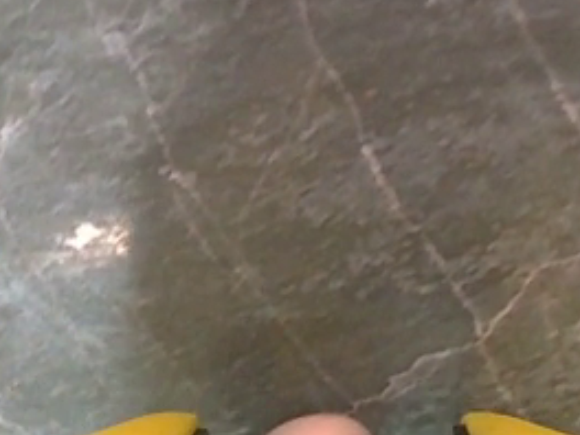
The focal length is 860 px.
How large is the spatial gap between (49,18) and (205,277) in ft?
0.101

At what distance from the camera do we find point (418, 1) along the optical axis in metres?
0.075

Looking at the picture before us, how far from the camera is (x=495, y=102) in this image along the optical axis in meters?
0.077

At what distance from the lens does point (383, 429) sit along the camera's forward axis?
96 mm

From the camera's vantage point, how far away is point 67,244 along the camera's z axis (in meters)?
0.093

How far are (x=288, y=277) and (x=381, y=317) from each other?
1.0 cm

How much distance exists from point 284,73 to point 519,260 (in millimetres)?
29

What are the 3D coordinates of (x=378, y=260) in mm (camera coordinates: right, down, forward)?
(9, 4, 87)

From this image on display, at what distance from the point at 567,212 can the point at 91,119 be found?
0.156 ft

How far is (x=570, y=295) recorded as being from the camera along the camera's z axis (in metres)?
0.085

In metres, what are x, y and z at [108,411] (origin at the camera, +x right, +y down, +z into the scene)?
(-0.021, 0.022, 0.103)

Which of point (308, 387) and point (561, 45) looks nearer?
point (561, 45)

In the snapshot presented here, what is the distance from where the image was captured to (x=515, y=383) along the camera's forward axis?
0.091 meters

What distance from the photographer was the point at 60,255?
9.4 centimetres

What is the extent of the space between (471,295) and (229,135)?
2.9 centimetres

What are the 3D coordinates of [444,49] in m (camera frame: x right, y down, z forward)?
(0.014, -0.015, 0.076)

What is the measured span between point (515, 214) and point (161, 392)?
4.5 centimetres

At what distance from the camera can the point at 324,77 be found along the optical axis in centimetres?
8.0

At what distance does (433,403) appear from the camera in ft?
0.307
